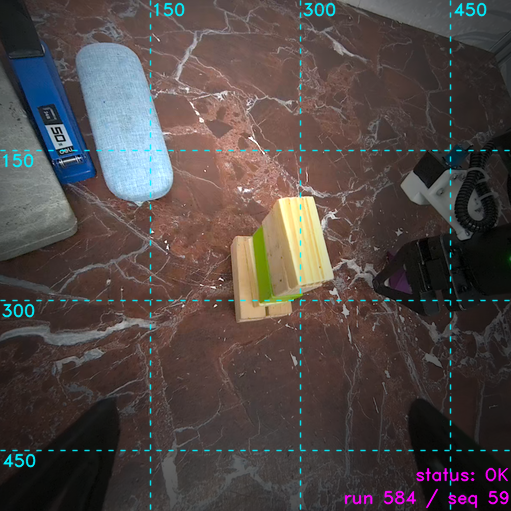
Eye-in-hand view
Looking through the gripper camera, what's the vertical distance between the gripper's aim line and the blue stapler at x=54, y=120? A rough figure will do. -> up: 7 centimeters
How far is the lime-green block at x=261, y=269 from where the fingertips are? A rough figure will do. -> 16 centimeters
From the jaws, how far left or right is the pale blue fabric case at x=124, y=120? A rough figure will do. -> left: 13 centimeters
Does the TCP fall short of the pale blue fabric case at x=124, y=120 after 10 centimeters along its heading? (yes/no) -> yes
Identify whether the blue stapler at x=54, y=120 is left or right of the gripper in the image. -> left
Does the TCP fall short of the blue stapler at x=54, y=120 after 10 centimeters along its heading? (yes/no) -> yes
